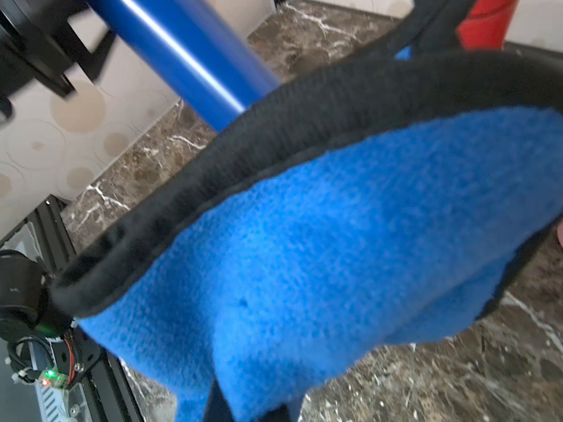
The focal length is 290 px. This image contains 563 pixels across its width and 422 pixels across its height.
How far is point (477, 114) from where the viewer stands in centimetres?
6.4

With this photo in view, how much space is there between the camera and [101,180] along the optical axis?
58.6 centimetres

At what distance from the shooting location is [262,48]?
64.8 centimetres

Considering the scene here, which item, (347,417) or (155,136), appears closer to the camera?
(347,417)

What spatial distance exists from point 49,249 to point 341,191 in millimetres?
670

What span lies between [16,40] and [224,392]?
0.717ft

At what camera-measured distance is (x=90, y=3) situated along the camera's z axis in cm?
18.6

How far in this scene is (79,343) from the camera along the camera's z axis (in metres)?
0.409

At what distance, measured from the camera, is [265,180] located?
0.068 meters

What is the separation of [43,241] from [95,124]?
10.17 inches

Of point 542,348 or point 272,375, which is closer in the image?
point 272,375

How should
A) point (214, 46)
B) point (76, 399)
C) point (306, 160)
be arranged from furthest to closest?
1. point (76, 399)
2. point (214, 46)
3. point (306, 160)

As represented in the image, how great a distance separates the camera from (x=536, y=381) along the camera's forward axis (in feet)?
0.970

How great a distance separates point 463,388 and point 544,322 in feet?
0.324

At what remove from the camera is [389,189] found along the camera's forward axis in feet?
0.211

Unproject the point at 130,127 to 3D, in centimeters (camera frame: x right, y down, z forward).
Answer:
(-36.7, -18.8, 66.3)

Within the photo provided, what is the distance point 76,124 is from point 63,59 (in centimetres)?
48.8

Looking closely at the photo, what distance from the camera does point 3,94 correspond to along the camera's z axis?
7.28 inches

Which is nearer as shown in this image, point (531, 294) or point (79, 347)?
point (531, 294)

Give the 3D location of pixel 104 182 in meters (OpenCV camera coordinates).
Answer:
(-0.381, -0.058, 0.582)

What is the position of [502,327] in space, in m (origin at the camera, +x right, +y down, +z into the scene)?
(0.216, 0.108, 0.320)

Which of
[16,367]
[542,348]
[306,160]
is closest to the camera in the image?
[306,160]

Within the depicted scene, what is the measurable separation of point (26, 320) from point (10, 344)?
0.406 ft
